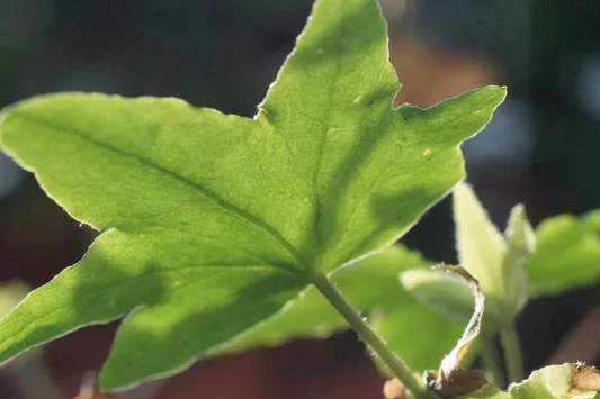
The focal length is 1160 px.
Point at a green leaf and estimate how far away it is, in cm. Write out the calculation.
Pixel: (373, 302)
Edges: (215, 350), (472, 298)
Span in pixels = √((472 - 215)² + (350 - 298)²) = 262 px
Physical span ≈ 4.3 cm
Depth = focal length × physical span / span in pixels = 1160 × 4.3 / 262 = 19.0 cm
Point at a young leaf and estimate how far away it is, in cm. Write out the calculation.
Pixel: (478, 242)
Edges: (459, 184), (498, 299)
Span in pixels = √((498 - 459)² + (299 - 184)²) = 121 px
Physical span ≈ 1.7 cm
Depth = focal length × physical span / span in pixels = 1160 × 1.7 / 121 = 16.3 cm
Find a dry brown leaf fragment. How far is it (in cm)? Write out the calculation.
Pixel: (453, 361)
Edges: (453, 397), (469, 274)
Span in pixels = √((469 - 453)² + (397 - 274)²) = 124 px
Physical span ≈ 1.4 cm
Depth = focal length × physical span / span in pixels = 1160 × 1.4 / 124 = 13.1 cm
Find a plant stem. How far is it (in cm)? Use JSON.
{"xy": [512, 353], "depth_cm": 16.6}
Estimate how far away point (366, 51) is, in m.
0.124
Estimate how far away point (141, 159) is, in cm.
12.2
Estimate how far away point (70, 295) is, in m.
0.131
